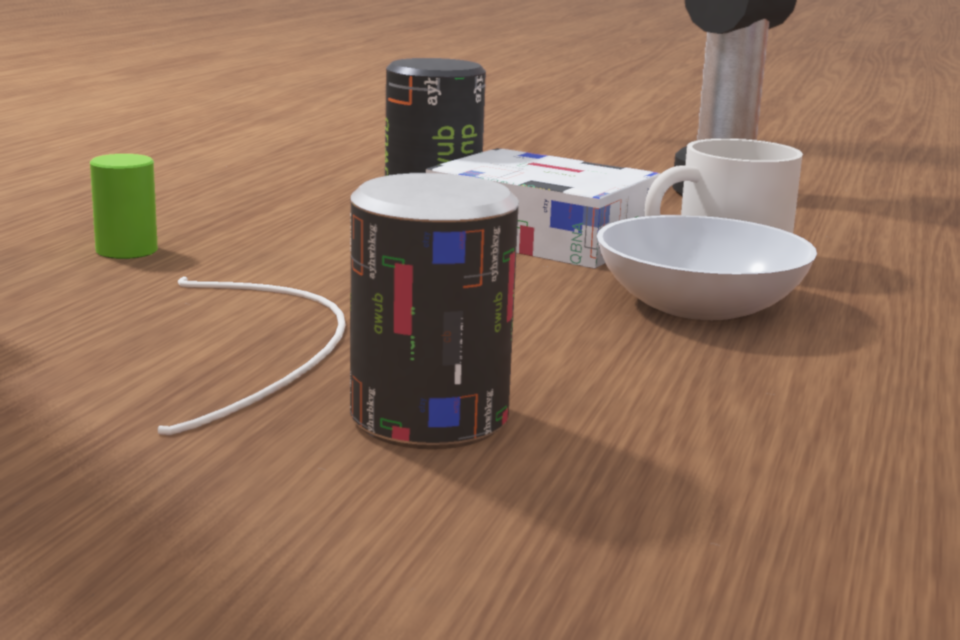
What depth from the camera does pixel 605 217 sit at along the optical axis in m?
0.844

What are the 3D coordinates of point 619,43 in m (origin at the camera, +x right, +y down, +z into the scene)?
(0.224, -0.445, 2.066)

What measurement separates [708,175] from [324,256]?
257mm

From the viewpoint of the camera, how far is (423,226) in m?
0.533

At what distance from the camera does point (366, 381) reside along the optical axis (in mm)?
568

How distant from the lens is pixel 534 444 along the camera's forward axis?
1.898ft

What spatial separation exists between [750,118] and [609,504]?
578mm

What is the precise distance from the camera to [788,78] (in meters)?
1.748

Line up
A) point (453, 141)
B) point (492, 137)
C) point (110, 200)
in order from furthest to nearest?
point (492, 137), point (453, 141), point (110, 200)

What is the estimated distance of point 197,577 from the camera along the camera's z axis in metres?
0.459

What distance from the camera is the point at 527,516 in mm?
513

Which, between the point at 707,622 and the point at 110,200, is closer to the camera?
the point at 707,622

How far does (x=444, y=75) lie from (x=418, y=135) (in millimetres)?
47

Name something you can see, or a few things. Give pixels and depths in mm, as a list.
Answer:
- bowl (704, 253): 823 mm
- cylinder (124, 206): 817 mm

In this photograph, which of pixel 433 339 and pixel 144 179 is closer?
pixel 433 339

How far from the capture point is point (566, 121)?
1.369m

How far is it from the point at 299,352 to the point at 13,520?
0.212 metres

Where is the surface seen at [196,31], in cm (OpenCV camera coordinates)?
(-44.4, -45.2, 201.3)
